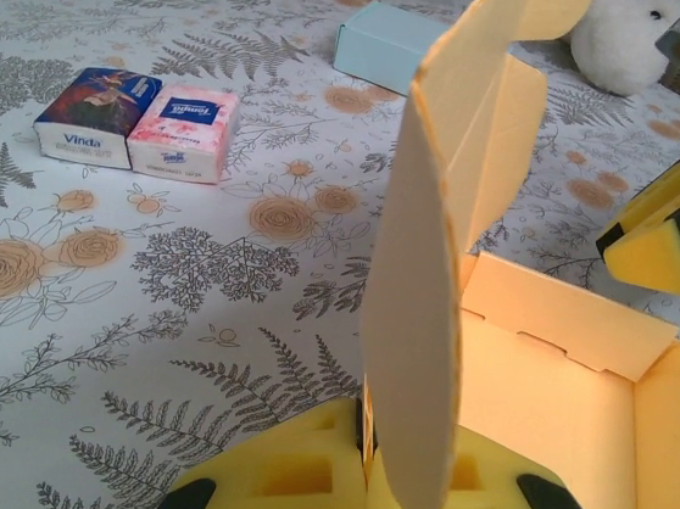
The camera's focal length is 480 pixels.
Need depth of the point at 244,404 from the camera. Spell it out.
Twenty-one centimetres

Would you say the point at 288,436 or the point at 310,336 is farther from the camera?
The point at 310,336

depth from camera for the point at 347,434
Spell it out.
Eight centimetres

Let me check the distance from the point at 310,336 to the point at 238,160. Spell it out.
Fifteen centimetres

Where along the depth axis is the point at 596,488, counting from the camera? Spell it out.
Twenty centimetres

